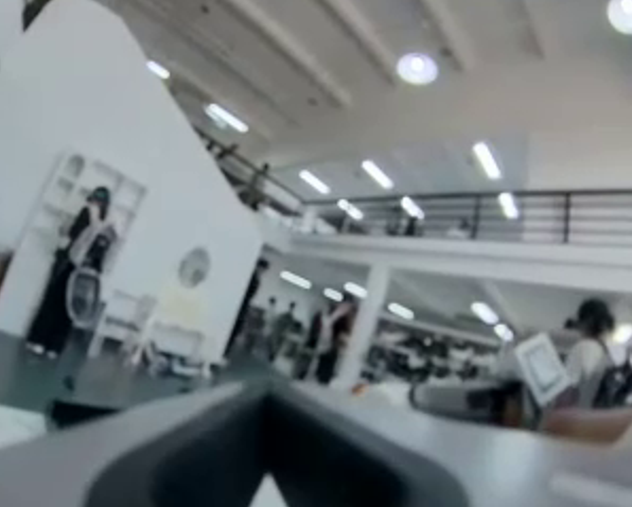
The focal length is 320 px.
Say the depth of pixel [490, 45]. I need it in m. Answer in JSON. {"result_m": 4.65}
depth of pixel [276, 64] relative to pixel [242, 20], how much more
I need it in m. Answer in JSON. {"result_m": 1.06}
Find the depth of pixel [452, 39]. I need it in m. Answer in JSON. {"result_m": 4.52}
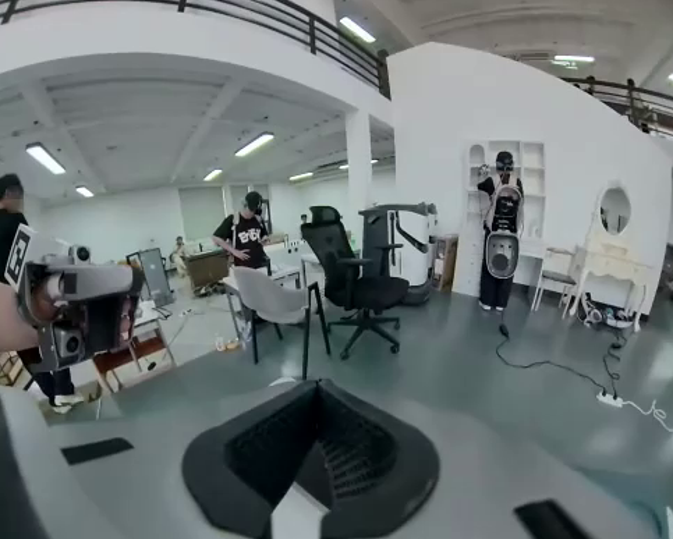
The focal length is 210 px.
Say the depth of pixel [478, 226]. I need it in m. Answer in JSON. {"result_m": 2.37}
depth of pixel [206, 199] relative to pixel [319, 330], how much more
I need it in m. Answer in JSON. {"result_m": 3.07}
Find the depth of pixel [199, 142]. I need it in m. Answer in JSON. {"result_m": 2.68}
